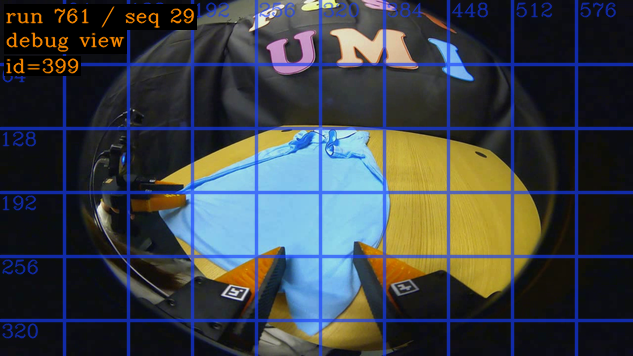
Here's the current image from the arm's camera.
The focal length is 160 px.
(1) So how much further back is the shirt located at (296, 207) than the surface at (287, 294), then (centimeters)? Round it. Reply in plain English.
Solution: The difference in camera distance, the shirt located at (296, 207) minus the surface at (287, 294), is 12 centimeters.
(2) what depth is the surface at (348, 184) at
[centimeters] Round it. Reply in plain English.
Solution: The surface at (348, 184) lies at roughly 28 centimeters from the camera.
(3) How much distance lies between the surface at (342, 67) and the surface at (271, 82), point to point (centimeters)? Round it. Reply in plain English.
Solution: The surface at (342, 67) and the surface at (271, 82) sit about 38 centimeters from each other.
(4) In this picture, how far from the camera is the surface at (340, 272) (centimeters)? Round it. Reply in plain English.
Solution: The surface at (340, 272) is at a depth of 13 centimeters.
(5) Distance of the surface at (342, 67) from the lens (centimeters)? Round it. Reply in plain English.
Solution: Along the camera's viewing axis, the surface at (342, 67) is 53 centimeters out.
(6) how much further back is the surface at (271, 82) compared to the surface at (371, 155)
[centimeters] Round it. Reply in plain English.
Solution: The distance from the camera to the surface at (271, 82) minus the distance to the surface at (371, 155) comes out to 31 centimeters.
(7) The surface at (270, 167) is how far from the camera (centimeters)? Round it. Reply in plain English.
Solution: The camera sees the surface at (270, 167) at a depth of 36 centimeters.
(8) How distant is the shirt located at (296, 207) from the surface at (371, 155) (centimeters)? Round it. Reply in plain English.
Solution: A straight line from the surface at (371, 155) to the shirt located at (296, 207) would be 23 centimeters long.
